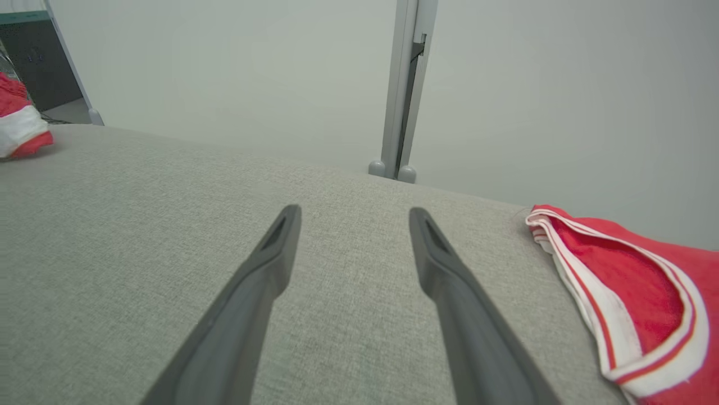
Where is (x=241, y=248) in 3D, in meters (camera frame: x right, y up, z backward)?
(-0.092, -0.039, -0.215)

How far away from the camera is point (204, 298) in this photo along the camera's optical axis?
176 millimetres

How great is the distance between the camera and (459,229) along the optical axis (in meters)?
0.258

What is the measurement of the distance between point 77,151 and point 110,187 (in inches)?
6.24

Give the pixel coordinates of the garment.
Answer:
(17,120)

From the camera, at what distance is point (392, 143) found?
60.6 cm

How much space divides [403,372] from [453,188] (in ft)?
1.695

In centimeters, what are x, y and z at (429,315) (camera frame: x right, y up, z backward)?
(4.7, -7.6, -17.6)

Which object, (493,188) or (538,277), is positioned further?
(493,188)

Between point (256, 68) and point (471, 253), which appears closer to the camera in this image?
point (471, 253)

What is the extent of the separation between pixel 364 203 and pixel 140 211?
0.210 m

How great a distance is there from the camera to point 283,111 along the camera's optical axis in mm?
647

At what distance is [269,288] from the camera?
2.98 inches

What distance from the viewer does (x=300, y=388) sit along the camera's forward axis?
0.450 ft

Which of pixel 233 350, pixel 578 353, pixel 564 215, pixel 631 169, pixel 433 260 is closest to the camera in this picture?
pixel 233 350

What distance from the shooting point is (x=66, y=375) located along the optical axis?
0.436 feet

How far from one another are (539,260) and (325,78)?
0.511 metres

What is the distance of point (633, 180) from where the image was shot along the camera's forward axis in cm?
48.3
